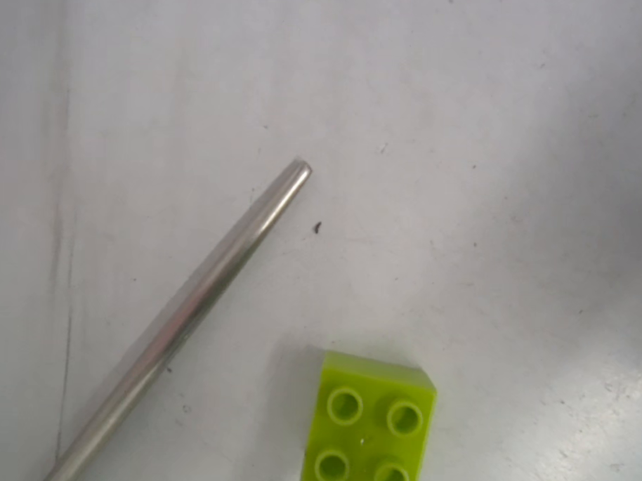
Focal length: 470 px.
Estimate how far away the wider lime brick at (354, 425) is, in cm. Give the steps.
True span ~ 3.0 cm
Edges: (313, 417), (426, 440)
Span in the image = sqrt((426 - 313)**2 + (440 - 417)**2) = 115 px
Depth = focal length * true span / span in the image = 470 * 3.0 / 115 = 12.3 cm
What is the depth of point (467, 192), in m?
0.135
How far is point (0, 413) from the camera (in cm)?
14.1
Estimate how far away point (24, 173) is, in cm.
13.4
